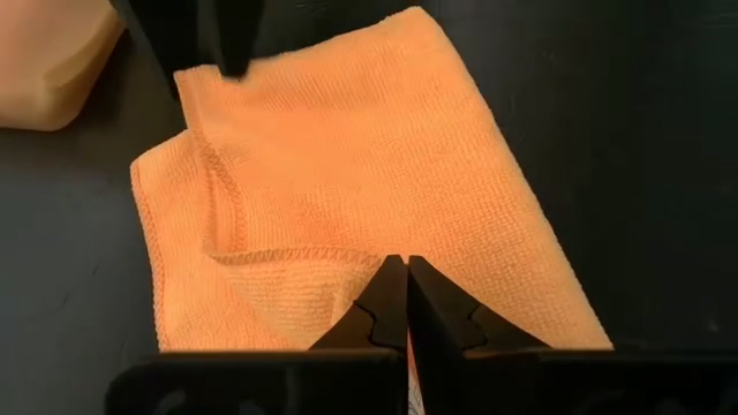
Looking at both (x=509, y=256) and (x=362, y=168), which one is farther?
(x=362, y=168)

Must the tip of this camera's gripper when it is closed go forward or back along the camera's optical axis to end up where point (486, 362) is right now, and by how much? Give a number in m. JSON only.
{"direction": "back", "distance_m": 0.059}

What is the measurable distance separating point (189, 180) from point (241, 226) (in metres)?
0.041

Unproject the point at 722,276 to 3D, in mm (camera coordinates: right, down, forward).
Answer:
(117, 22, 124)

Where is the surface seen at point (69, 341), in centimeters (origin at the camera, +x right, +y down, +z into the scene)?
(-14.8, 6.4, 18.0)

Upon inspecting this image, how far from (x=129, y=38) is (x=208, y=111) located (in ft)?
0.468

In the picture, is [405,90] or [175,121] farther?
[175,121]

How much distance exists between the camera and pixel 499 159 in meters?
0.138

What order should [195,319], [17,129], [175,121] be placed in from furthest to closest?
[17,129] → [175,121] → [195,319]

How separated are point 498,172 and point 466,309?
0.253ft

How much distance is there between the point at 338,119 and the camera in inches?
6.48

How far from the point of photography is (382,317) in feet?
0.226

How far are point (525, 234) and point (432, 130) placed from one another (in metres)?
0.055

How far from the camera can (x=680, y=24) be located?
6.24 inches

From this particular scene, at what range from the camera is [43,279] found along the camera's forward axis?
199mm

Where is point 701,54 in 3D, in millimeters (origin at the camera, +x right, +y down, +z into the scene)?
(136, -64, 152)

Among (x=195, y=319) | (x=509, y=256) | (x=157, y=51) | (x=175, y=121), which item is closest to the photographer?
(x=509, y=256)

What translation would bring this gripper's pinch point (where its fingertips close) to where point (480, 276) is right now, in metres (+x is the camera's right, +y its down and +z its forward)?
(0.026, 0.002, 0.013)

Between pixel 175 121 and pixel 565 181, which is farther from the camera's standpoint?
pixel 175 121

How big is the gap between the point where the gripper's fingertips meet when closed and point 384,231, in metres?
0.032

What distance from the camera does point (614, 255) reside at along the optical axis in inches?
5.27

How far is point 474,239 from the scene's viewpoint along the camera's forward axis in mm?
128

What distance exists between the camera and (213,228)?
157mm

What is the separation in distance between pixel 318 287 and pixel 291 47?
152 millimetres

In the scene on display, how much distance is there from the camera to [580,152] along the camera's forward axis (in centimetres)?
15.0

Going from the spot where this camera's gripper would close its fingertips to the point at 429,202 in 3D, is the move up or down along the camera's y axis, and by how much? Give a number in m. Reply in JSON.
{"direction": "up", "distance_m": 0.022}

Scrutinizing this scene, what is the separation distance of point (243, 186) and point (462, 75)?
10.5 centimetres
